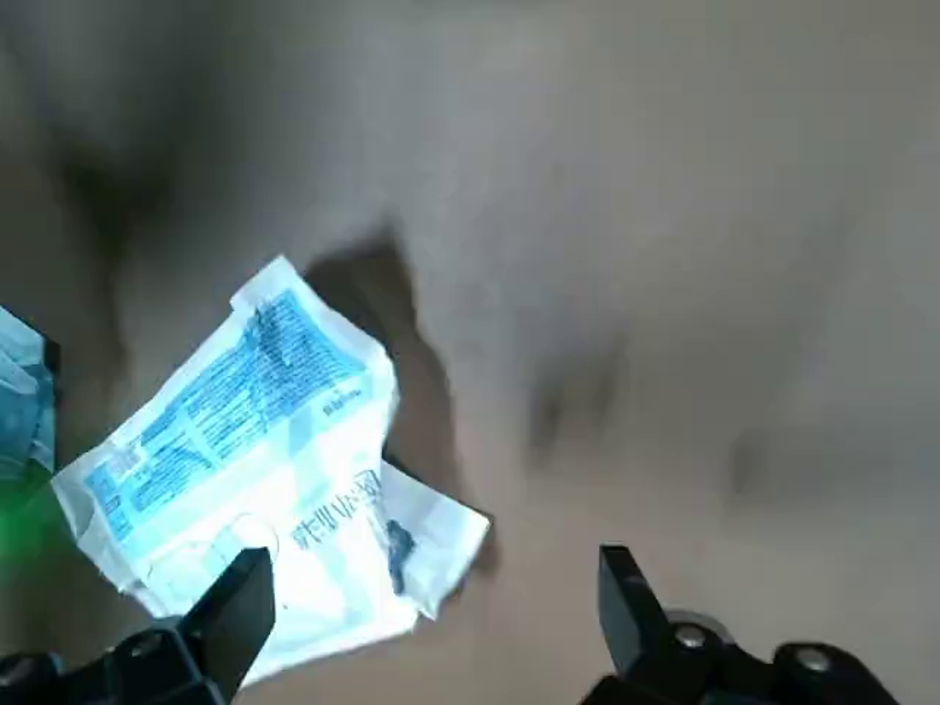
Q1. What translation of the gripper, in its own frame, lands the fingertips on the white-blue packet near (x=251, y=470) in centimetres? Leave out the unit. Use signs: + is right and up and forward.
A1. (-7.8, 0.1, 6.7)

